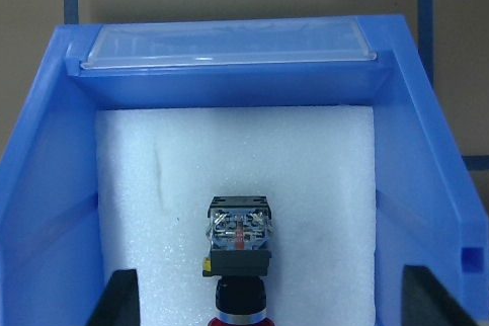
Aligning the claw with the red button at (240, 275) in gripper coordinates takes 0.3 in to the left and 1.7 in down.
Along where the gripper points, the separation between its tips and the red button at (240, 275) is 3.8 in.
